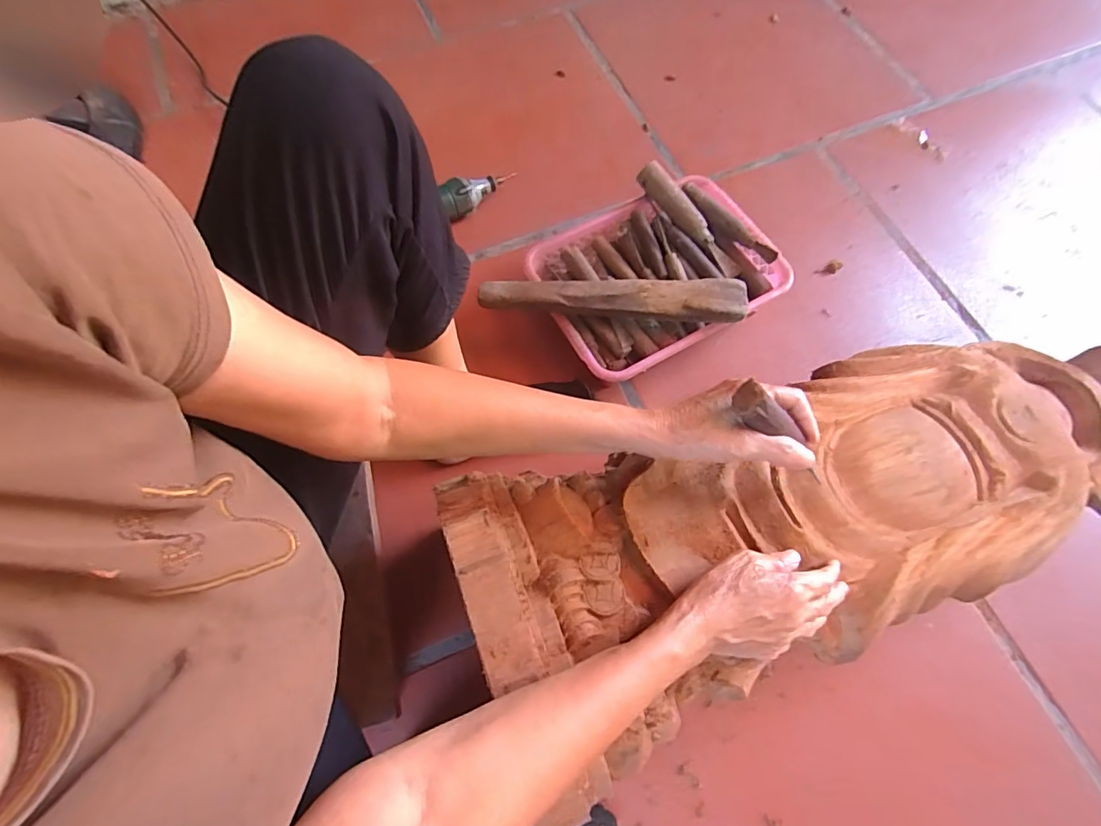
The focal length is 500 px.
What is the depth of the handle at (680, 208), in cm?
71.5
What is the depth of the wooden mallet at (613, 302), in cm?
64.0
